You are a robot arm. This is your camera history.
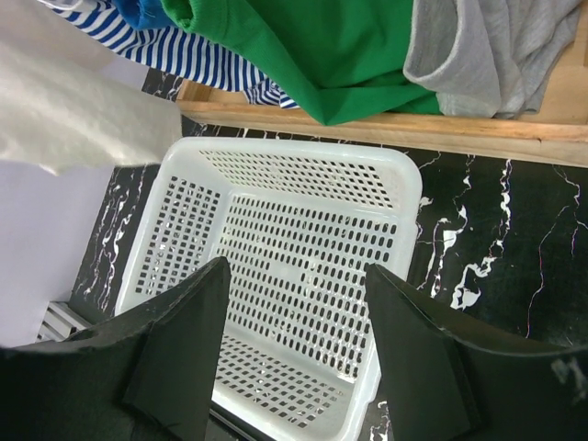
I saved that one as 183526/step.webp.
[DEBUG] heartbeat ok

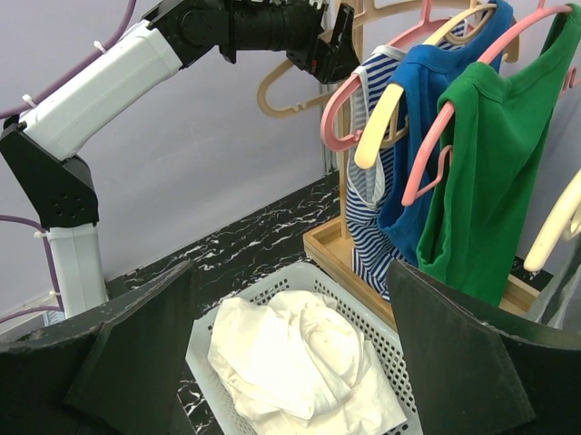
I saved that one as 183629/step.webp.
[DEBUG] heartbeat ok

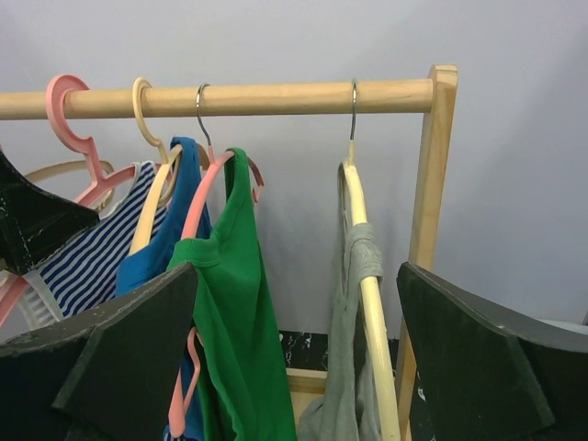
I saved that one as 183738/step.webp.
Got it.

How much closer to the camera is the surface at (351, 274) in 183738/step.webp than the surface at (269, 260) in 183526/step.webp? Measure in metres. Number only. 0.199
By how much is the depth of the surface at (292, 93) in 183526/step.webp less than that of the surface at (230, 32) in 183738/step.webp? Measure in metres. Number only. 0.261
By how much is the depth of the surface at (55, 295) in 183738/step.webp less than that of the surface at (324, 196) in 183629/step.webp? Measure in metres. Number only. 0.682
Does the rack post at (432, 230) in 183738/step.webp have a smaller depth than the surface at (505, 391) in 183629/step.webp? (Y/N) N
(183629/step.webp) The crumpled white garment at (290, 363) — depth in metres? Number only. 0.490
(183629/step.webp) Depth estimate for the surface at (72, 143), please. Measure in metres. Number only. 0.392
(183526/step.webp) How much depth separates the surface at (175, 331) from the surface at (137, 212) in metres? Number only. 0.579
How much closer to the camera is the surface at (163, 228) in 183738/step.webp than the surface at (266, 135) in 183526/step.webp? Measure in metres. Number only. 0.201
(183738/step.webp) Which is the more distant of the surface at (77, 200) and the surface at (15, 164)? surface at (15, 164)
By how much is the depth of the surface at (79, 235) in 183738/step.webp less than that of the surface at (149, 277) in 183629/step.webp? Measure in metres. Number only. 0.495
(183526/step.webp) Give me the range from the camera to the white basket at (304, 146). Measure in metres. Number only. 0.359
